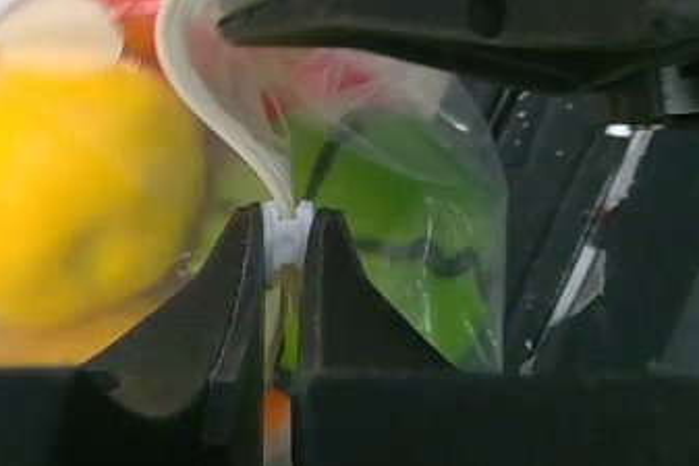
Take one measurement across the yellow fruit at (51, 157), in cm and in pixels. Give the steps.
Physical size ≈ 6.4 cm
Edges: (36, 324), (61, 60)
Size in pixels = sqrt((61 - 36)^2 + (324 - 60)^2) = 265 px
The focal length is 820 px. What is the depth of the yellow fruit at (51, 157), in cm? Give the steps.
Depth = focal length * physical size / size in pixels = 820 * 6.4 / 265 = 19.8 cm
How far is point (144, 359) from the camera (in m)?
0.080
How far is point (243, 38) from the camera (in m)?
0.175
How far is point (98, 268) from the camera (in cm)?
19.4
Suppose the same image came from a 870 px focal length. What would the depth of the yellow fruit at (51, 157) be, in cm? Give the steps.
Depth = focal length * physical size / size in pixels = 870 * 6.4 / 265 = 21.0 cm
